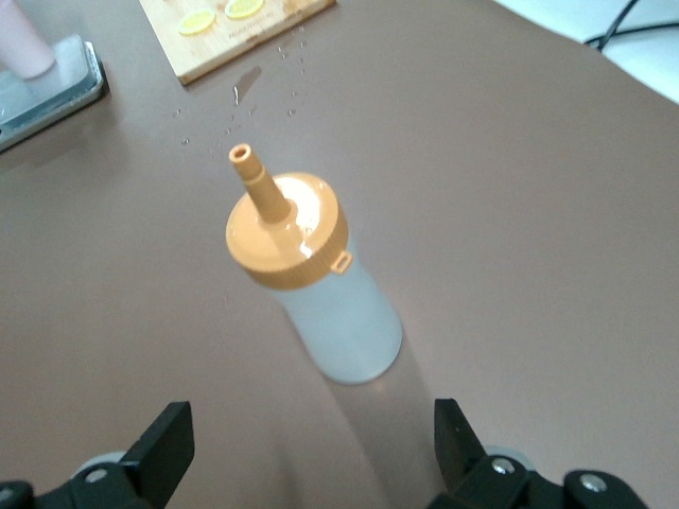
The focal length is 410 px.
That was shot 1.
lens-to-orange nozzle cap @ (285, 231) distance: 6.8in
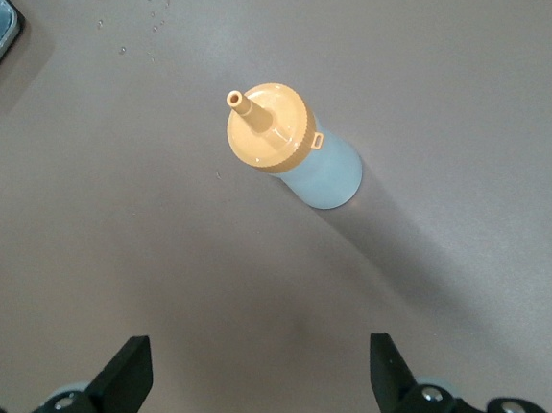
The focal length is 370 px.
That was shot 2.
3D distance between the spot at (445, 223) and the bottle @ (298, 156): 6.9in
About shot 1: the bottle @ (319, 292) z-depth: 7.4in
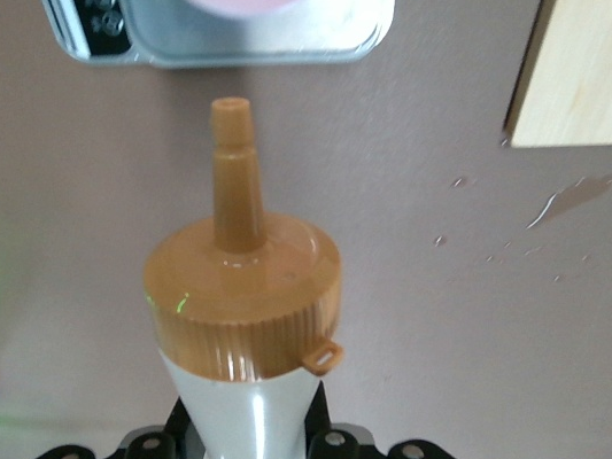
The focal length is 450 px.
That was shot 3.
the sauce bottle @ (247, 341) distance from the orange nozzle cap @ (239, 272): 0.7in
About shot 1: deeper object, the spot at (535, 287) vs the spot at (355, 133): the spot at (355, 133)
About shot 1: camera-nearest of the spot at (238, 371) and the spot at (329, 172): the spot at (238, 371)
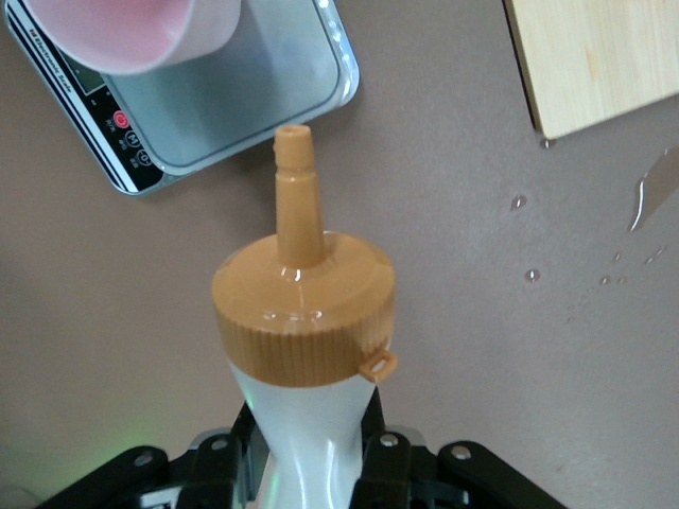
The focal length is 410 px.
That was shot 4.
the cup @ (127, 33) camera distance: 7.0in
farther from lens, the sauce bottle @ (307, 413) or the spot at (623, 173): the spot at (623, 173)
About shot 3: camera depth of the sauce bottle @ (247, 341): 4.1in
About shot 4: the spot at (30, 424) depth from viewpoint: 18.9in
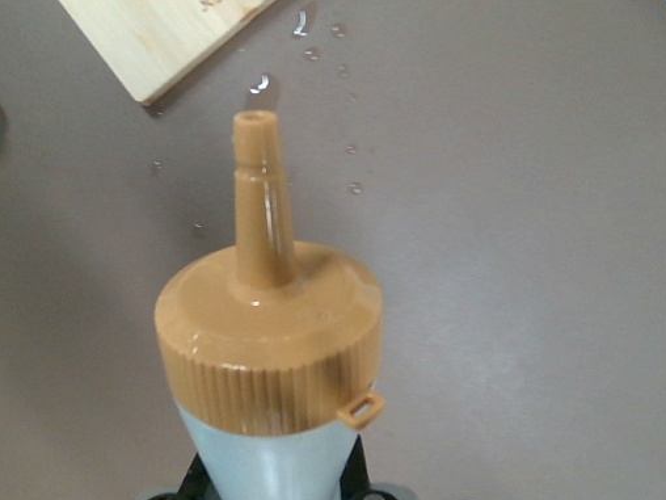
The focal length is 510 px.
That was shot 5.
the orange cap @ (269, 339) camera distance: 3.9in
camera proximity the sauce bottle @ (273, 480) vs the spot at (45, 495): the sauce bottle @ (273, 480)
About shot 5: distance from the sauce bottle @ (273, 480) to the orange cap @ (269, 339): 1.4in
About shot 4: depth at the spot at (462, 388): 15.0in
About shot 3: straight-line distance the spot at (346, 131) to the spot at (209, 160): 4.3in
